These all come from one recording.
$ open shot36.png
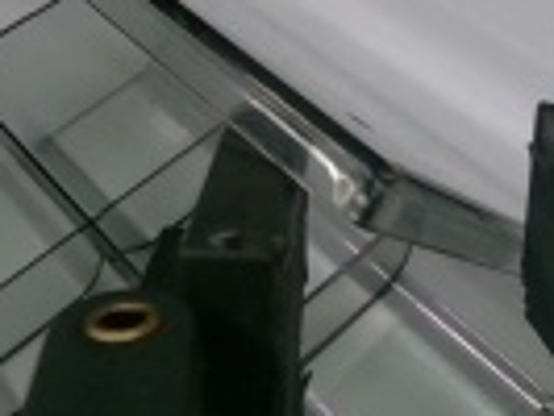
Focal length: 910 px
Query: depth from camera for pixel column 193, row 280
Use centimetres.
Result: ~7.2 cm.
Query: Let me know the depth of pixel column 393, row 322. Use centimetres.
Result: ~23.7 cm.
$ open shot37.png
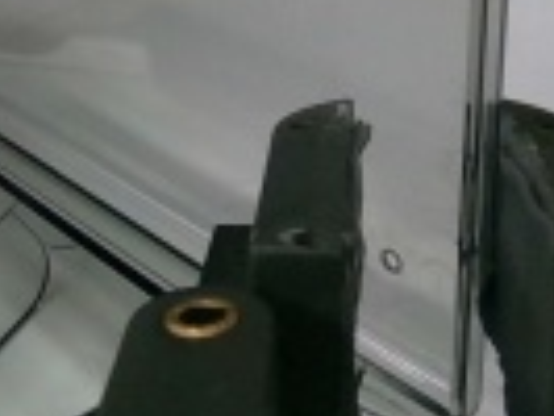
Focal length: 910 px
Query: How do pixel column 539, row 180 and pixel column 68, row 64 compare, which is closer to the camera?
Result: Pixel column 539, row 180.
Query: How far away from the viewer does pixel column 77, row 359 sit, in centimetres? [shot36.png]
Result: ~6.5 cm.
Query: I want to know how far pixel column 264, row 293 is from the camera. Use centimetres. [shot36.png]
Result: ~7.2 cm.
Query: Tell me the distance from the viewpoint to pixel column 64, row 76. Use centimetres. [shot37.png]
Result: ~16.8 cm.
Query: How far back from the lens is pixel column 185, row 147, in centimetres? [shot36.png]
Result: ~28.1 cm.
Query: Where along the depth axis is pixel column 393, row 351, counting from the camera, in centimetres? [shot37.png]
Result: ~10.6 cm.
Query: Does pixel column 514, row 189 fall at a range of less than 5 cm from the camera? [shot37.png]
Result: No.
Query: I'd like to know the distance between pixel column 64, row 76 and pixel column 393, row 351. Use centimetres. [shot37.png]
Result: ~9.0 cm.
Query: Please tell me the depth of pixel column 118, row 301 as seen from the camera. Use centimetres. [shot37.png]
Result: ~20.3 cm.
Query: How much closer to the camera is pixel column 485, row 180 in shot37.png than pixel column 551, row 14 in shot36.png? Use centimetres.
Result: 20.6 cm.
